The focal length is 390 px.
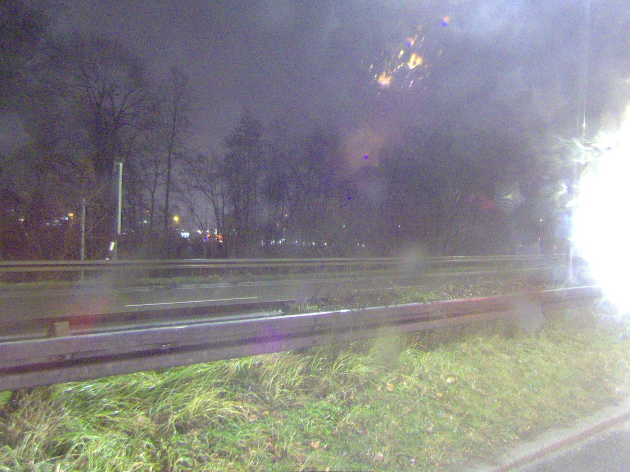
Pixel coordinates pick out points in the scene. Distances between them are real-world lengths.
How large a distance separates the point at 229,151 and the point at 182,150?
530 cm

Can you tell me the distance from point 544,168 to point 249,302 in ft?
116

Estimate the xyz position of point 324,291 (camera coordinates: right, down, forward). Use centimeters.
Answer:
(10, 59, 424)

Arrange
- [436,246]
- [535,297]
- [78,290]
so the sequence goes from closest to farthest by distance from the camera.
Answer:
1. [535,297]
2. [78,290]
3. [436,246]

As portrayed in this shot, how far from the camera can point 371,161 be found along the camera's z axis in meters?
57.1

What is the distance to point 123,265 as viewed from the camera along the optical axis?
40.6ft

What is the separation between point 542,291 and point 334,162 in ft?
127

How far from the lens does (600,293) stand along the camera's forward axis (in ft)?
20.1

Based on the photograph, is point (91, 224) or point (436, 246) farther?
point (436, 246)

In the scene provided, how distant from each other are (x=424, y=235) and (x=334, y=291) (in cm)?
2093

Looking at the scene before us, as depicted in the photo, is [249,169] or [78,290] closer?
[78,290]

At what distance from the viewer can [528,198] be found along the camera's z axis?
38.1m

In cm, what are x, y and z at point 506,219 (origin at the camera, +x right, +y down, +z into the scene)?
(2703, -225, 5372)

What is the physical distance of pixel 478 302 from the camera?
4.56 meters

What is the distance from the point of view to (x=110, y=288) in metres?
11.6

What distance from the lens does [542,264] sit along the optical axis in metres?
24.7

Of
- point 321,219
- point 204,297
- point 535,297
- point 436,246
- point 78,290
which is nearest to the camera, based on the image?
point 535,297

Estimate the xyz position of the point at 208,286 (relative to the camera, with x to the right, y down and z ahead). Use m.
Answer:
(-3.51, 1.60, 12.92)

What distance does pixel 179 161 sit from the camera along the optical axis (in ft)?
122

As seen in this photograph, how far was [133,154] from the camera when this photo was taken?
113ft

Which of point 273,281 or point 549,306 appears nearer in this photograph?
point 549,306

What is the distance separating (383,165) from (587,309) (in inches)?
1959

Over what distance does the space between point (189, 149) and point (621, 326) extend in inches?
1713
